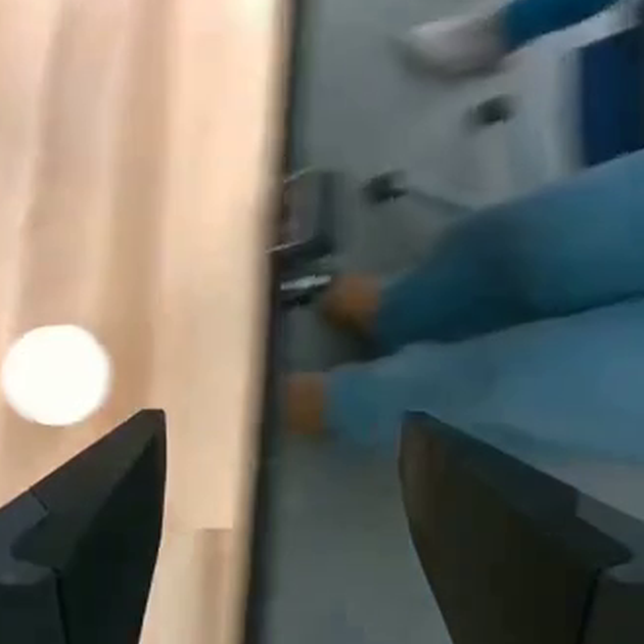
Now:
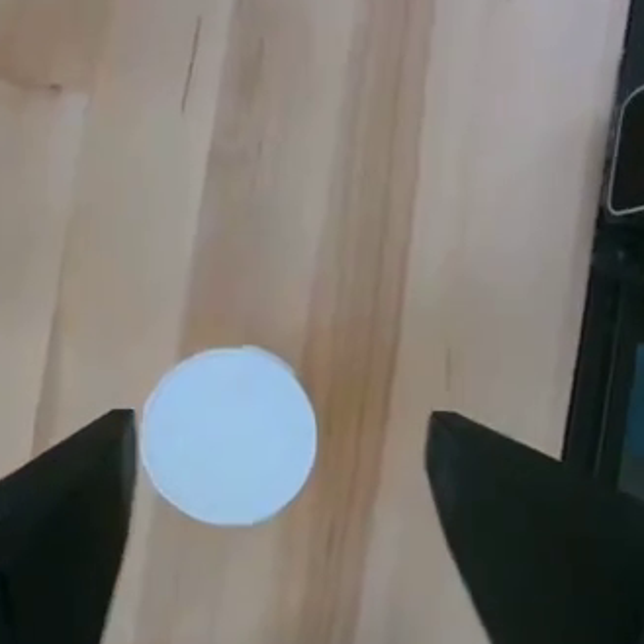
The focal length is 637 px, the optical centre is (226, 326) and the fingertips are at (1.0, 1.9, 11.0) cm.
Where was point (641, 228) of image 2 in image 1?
[282, 257]
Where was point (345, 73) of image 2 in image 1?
[115, 170]
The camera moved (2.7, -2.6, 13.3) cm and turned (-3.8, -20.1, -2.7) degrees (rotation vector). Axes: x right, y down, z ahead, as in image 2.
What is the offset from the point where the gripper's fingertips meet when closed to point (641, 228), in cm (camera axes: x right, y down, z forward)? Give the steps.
Same point in image 1: (282, 257)
Lens distortion: small
Corrected for the turn = (282, 257) rotated by (3.8, 20.1, 2.7) degrees = (531, 213)
Shift in x = 531 - 641 = -110 px
Pixels from centre = 531 - 226 = 305 px
Depth = (focal length × move right - pixels from centre × move ahead) / shift = (637 × 2.7 - 305 × 13.3) / (-110) = (1719.9 - 4056.5) / (-110) = -2336.6 / (-110) = 21.2 cm
Right of the camera ≈ 13.9 cm
Down from the camera ≈ -3.4 cm
From the fingertips = (right, down, depth) - fingertips = (13.9, -3.4, 21.2) - (1.0, 1.9, 11.0) = (12.9, -5.3, 10.2) cm
Is that point where the fingertips would close? no
